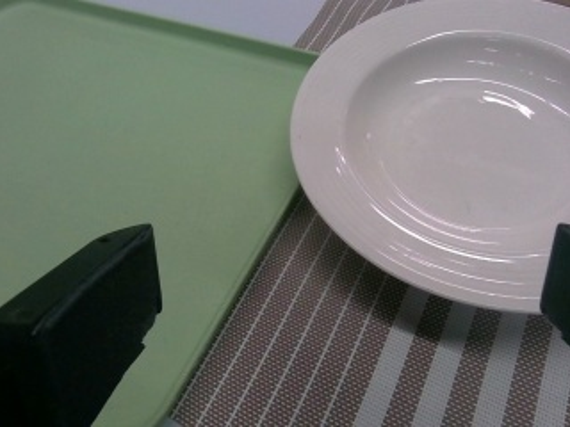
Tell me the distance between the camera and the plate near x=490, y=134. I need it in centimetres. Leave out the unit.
22.5
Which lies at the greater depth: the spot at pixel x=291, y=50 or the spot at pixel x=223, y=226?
spot at pixel x=291, y=50
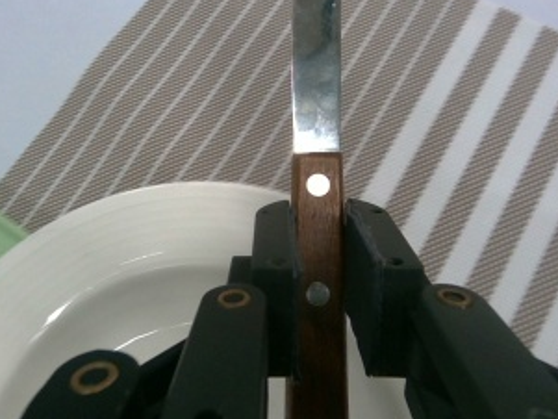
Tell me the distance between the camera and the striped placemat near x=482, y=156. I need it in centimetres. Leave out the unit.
18.2
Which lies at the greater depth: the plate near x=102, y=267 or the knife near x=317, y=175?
plate
